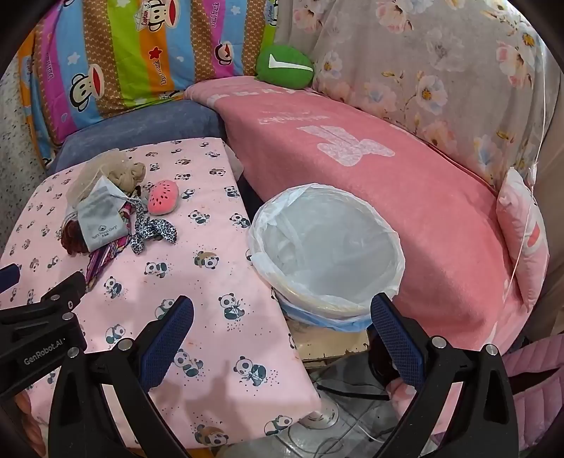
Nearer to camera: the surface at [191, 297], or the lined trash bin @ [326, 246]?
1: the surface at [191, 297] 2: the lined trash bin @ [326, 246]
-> 1
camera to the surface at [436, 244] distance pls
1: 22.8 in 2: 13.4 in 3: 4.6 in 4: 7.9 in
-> 2
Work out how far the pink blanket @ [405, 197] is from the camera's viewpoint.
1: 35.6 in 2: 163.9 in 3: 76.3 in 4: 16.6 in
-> 4
